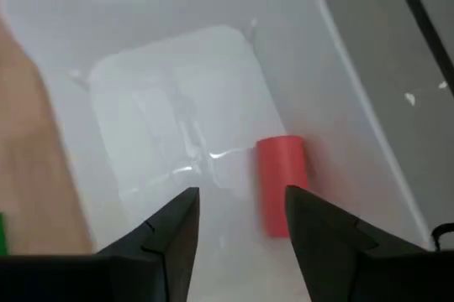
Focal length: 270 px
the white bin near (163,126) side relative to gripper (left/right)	left
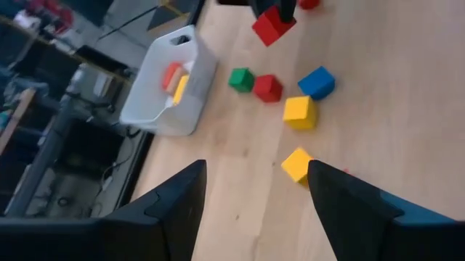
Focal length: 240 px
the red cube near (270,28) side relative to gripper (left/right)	right
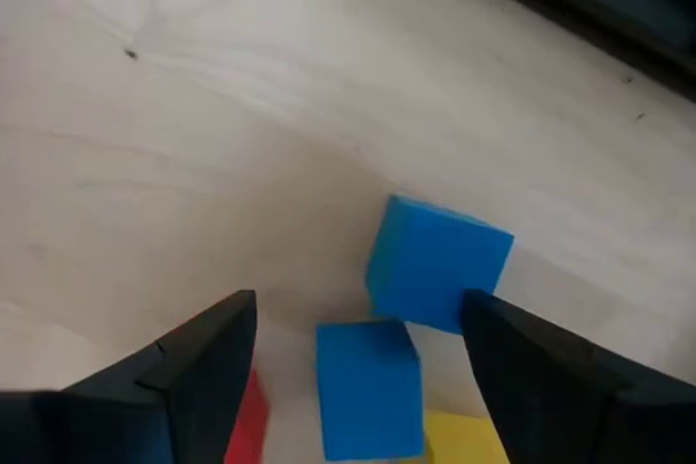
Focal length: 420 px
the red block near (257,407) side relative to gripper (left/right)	left
